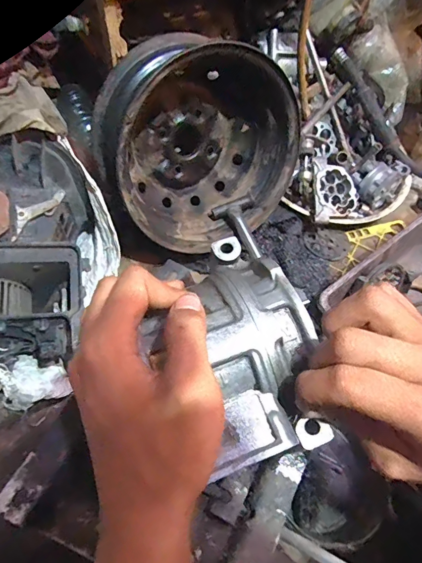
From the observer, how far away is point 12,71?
2.038 feet

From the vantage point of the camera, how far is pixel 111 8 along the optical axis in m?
0.602

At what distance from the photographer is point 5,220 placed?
55.5 centimetres

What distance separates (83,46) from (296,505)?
0.973 metres

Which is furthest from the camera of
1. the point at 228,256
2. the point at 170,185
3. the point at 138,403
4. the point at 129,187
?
the point at 170,185

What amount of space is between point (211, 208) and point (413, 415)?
69.4cm

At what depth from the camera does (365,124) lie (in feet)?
2.960

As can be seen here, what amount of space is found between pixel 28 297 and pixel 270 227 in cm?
51.0

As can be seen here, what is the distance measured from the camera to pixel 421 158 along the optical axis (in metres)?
0.961

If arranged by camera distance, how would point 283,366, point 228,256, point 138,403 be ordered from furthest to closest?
point 228,256, point 283,366, point 138,403

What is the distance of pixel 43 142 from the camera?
0.582m

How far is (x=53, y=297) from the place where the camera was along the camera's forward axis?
26.31 inches

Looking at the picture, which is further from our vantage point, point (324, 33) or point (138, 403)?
point (324, 33)

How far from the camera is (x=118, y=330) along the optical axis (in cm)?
20.0

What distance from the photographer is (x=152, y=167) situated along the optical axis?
777 millimetres

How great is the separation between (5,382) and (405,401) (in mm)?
526

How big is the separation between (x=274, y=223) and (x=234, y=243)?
24.25 inches

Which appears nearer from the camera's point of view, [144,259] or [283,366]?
[283,366]

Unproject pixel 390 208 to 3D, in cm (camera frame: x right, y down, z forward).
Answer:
(40.9, -16.5, 90.1)

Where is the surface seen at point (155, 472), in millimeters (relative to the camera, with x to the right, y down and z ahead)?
(-25, 85, 177)

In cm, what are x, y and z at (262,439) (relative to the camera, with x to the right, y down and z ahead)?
(2.9, 8.7, 21.9)

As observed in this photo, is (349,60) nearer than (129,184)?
No

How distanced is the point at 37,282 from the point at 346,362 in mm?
579
